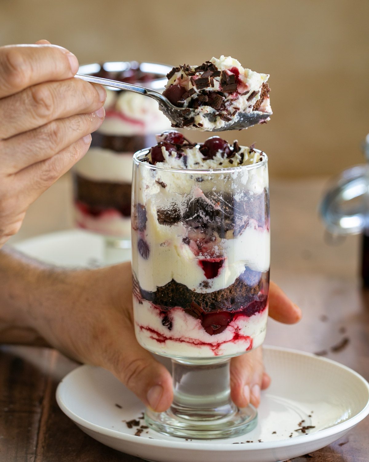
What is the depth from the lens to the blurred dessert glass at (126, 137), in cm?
93.8
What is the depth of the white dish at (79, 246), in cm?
105.8
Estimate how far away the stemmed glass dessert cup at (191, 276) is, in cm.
63.5
